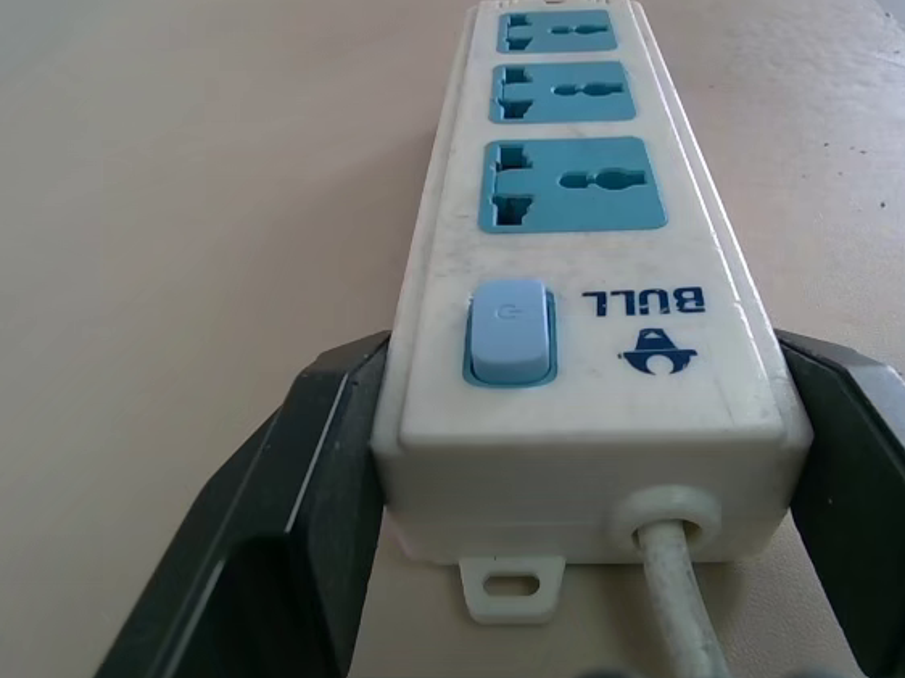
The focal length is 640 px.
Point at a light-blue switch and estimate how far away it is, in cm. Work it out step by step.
Pixel: (508, 332)
Edges: (466, 332), (553, 332)
Size in the image = 553 - 466 = 87 px
True size ≈ 1.2 cm
Depth = focal length × true size / size in the image = 640 × 1.2 / 87 = 8.8 cm
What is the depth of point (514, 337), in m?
0.085
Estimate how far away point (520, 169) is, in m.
0.122
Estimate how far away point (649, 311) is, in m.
0.092
